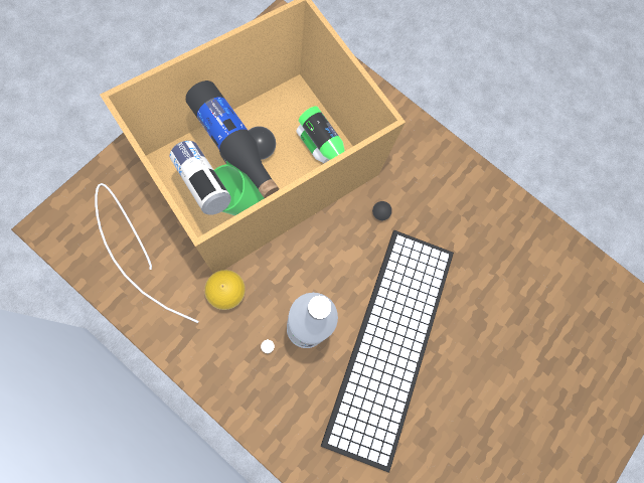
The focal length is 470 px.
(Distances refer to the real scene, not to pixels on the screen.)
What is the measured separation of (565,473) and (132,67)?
189.2 cm

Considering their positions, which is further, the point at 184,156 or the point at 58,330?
the point at 58,330

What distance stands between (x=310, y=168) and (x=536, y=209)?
49.6cm

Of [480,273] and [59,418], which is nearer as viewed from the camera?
[59,418]

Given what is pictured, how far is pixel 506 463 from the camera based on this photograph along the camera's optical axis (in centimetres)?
86.5

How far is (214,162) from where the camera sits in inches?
38.13

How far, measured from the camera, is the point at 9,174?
1672 mm

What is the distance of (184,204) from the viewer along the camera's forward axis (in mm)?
938

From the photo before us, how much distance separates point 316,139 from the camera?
0.912 metres

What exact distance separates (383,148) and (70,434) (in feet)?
2.437

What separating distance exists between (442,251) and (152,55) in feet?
4.892

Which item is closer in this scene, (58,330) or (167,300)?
(167,300)

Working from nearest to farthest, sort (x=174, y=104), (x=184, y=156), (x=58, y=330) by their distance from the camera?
(x=184, y=156) → (x=174, y=104) → (x=58, y=330)

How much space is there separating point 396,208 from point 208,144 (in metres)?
0.416

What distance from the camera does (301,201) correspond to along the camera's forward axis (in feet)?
2.711

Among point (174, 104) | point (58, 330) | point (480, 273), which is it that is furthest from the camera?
point (58, 330)

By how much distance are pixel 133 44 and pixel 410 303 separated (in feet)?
5.247

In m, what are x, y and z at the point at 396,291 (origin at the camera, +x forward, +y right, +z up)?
(0.916, 0.147, -0.098)

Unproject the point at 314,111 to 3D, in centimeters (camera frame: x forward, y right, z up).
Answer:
(91.4, -1.5, 25.5)

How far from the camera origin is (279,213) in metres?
0.809

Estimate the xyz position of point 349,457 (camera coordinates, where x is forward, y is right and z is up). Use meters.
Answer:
(0.831, 0.049, -0.384)

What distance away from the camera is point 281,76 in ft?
3.304

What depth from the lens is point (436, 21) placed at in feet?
6.636
